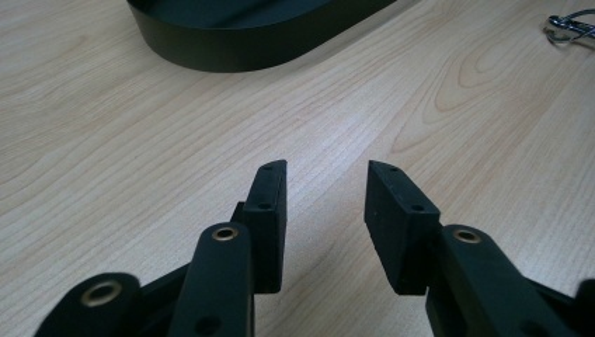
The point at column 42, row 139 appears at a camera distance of 7 inches.
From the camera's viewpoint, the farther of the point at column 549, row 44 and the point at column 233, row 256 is the point at column 549, row 44.
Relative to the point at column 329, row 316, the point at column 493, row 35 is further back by 4 inches.
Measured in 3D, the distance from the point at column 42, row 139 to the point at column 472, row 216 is 9 inches.
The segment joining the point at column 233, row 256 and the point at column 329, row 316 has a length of 3 inches.
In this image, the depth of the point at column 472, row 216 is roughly 6 inches.
